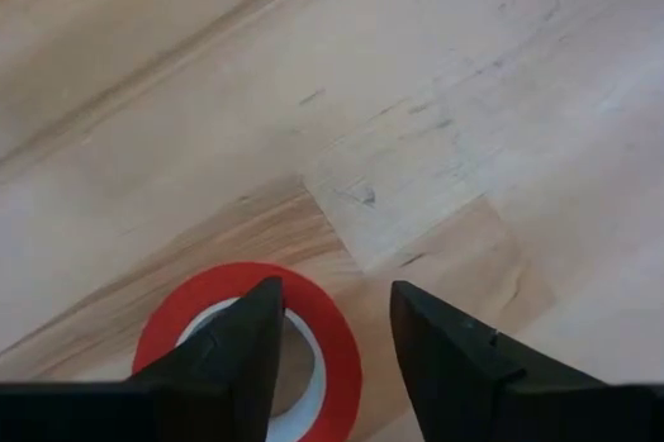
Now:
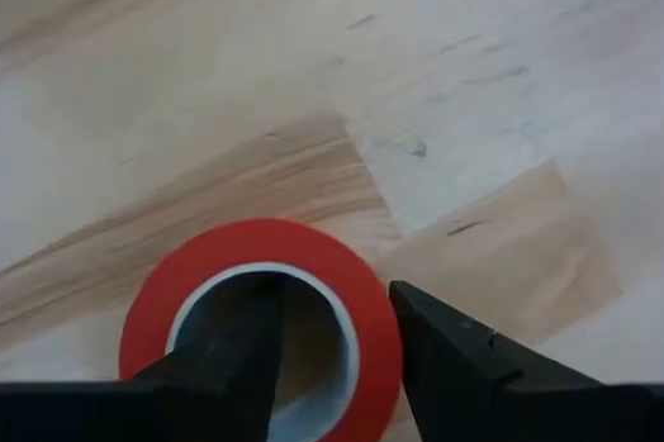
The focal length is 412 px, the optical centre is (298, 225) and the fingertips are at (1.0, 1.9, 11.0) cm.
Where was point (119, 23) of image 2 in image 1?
[113, 120]
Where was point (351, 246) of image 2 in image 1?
[318, 283]
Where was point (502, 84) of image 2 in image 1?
[434, 135]
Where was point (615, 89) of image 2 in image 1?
[532, 130]
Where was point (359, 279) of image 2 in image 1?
[324, 311]
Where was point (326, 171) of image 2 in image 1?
[292, 224]
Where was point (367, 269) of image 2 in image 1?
[332, 303]
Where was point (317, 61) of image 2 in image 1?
[276, 133]
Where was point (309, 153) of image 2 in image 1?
[278, 210]
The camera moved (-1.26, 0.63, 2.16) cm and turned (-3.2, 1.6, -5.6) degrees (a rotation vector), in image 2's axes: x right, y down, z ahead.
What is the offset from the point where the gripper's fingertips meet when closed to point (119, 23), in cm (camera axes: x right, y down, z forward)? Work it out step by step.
Match in image 1: (113, 120)
Lens distortion: small
With the camera's turn undone = (113, 120) rotated by (3.2, -1.6, 5.6) degrees = (108, 75)
Shift in y = 75 - 23 = 52 px
Pixels from centre = 75 - 225 = -150 px
Depth = (focal length × move down - pixels from centre × move ahead) / shift = (412 × 0.63 - (-150) × 2.16) / 52 = (259.56 - (-324)) / 52 = 583.56 / 52 = 11.2 cm
Right of the camera = (x - centre x) × depth / focal length = (119 - 298) × 11.2 / 412 = -4.9 cm
Down from the camera = (y - centre y) × depth / focal length = (23 - 225) × 11.2 / 412 = -5.5 cm
From the fingertips = (right, down, depth) - fingertips = (-4.9, -5.5, 11.2) - (1.0, 1.9, 11.0) = (-5.9, -7.4, 0.2) cm
Would the fingertips close on that exact spot? no
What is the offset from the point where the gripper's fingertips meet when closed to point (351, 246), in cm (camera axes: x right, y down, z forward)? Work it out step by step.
Match in image 1: (318, 283)
Lens distortion: small
With the camera's turn undone = (318, 283) rotated by (3.2, -1.6, 5.6) degrees = (302, 261)
Shift in x = 302 - 351 = -49 px
Pixels from centre = 302 - 298 = 4 px
Depth = (focal length × move right - pixels from centre × move ahead) / shift = (412 × (-1.26) - 4 × 2.16) / (-49) = (-519.12 - 8.64) / (-49) = -527.76 / (-49) = 10.8 cm
Right of the camera = (x - centre x) × depth / focal length = (351 - 298) × 10.8 / 412 = 1.4 cm
Down from the camera = (y - centre y) × depth / focal length = (246 - 225) × 10.8 / 412 = 0.6 cm
From the fingertips = (right, down, depth) - fingertips = (1.4, 0.6, 10.8) - (1.0, 1.9, 11.0) = (0.4, -1.3, -0.2) cm
Would the fingertips close on that exact spot? maybe
